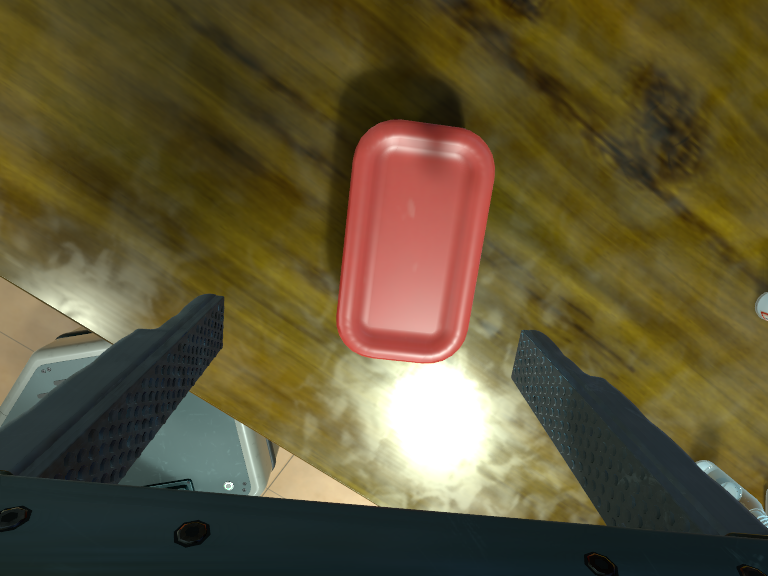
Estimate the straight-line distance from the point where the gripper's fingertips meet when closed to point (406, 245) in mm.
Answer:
138

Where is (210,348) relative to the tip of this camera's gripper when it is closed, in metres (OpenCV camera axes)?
(-0.064, 0.002, -0.020)

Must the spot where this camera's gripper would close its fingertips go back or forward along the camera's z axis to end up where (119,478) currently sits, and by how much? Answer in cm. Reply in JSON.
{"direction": "back", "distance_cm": 8.7}

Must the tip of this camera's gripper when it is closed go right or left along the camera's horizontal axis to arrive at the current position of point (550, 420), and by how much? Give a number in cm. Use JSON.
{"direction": "right", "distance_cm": 6.4}

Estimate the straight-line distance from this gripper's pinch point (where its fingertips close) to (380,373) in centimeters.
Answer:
22.4

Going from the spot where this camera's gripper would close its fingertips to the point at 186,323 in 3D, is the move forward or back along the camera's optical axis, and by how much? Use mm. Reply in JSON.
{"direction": "back", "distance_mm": 42}

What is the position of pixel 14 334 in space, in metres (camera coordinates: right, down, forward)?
(-0.926, 0.117, 1.179)

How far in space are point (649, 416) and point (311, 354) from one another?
12.68 inches

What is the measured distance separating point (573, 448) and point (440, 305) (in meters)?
0.199

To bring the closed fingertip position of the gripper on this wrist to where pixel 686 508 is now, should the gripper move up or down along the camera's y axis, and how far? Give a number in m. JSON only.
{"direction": "down", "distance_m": 0.026}

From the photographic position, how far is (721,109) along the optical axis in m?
0.382

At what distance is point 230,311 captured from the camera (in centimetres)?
40.5

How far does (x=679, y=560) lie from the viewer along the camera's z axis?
0.072 m

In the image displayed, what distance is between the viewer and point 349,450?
1.446 feet

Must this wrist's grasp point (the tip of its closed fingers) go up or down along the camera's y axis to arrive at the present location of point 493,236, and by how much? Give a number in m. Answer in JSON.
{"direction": "up", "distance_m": 0.066}

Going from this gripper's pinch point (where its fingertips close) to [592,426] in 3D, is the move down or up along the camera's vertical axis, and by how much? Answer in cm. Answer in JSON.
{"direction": "down", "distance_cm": 1.9}

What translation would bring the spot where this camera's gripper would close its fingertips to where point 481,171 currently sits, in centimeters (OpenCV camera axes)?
(7.1, -10.1, 11.3)

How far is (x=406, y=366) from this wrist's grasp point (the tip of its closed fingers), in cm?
22.3

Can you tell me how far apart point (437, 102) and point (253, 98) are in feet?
0.473

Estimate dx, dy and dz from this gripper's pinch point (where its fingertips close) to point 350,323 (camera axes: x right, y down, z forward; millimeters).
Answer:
(-19, 4, 134)
